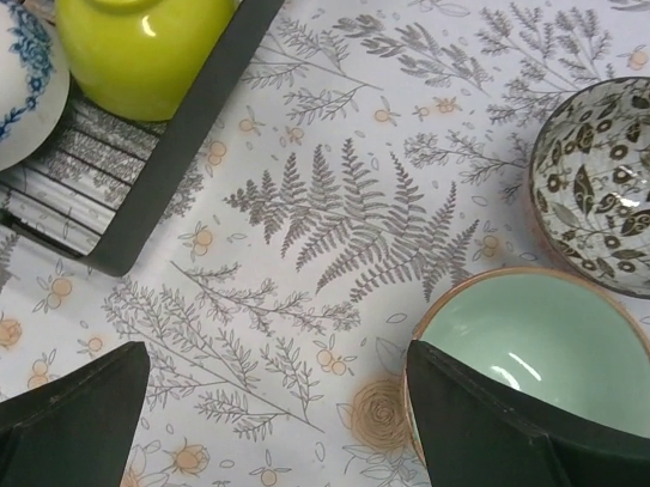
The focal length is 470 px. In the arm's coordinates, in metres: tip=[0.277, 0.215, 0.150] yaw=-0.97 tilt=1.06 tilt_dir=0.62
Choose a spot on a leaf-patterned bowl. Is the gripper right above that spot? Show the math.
Leaf-patterned bowl: at (595, 184)
Going straight down, the gripper lands at: (288, 367)
Gap right in the picture ≈ 0.186 m
Gap up in the picture ≈ 0.107 m
Picture right, in the arm's axes = (cos(yaw), sin(yaw)) = (cos(-0.97), sin(-0.97)) = (0.565, -0.825)
Picture up, in the arm's axes = (-sin(yaw), cos(yaw)) = (0.825, 0.565)
Move = gap right × picture right + gap up × picture up = 0.186 × (0.565, -0.825) + 0.107 × (0.825, 0.565) = (0.193, -0.093) m
Goal = tip + move = (0.277, 0.215) + (0.193, -0.093) = (0.470, 0.122) m
Length of the move = √(0.193² + (-0.093)²) = 0.214 m
Lined up (within 0.02 m)? 0.214 ≥ 0.02, so no
